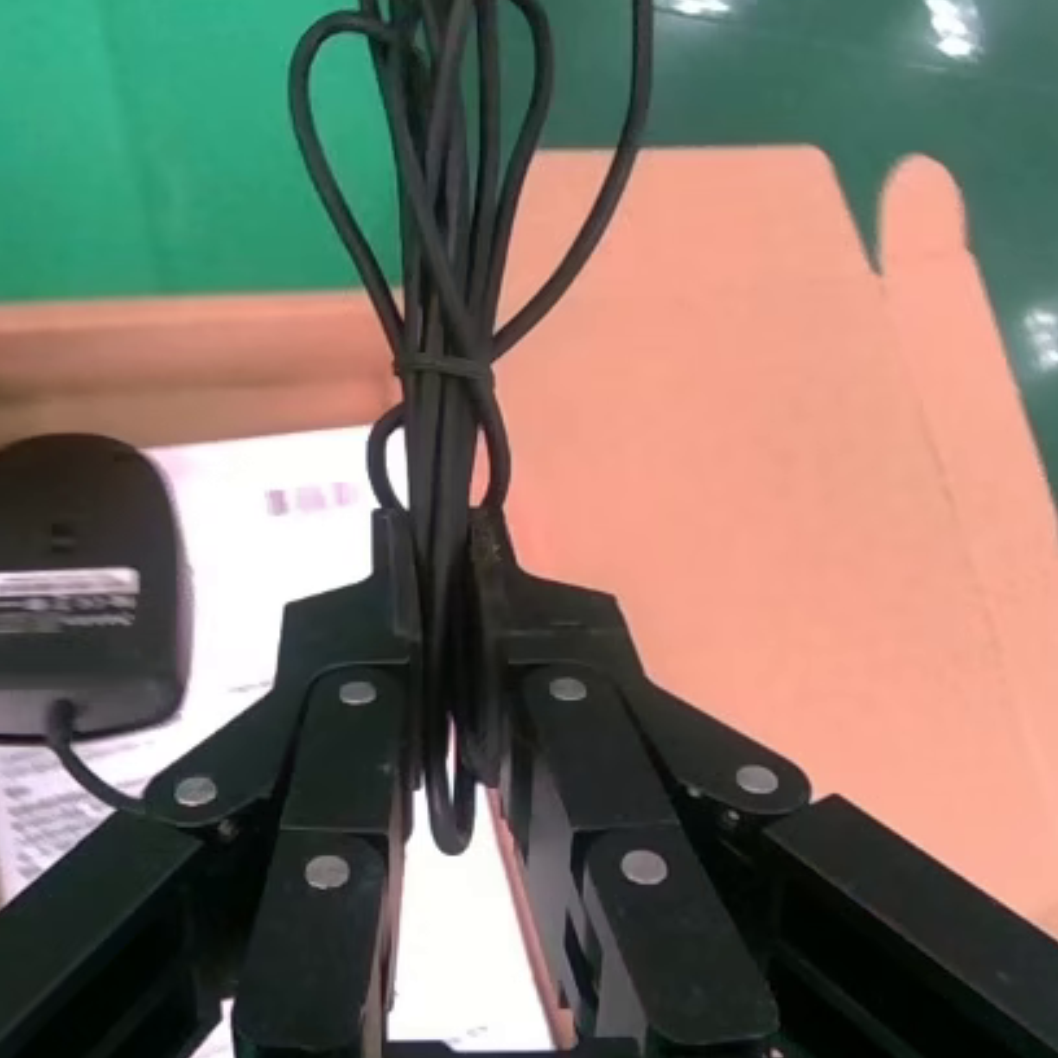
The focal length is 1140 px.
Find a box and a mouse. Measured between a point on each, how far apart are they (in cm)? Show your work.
Box: at (779, 470), depth ≈ 36.6 cm
Mouse: at (60, 587), depth ≈ 27.1 cm
Gap in the image plane ≈ 20.9 cm
Depth gap = 36.6 - 27.1 = 9.5 cm
Distance = √(gap in the image plane² + depth gap²) = √(20.9² + 9.5²) = 23.0 cm
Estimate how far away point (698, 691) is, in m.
0.331
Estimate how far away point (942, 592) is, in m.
0.385
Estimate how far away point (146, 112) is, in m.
0.366
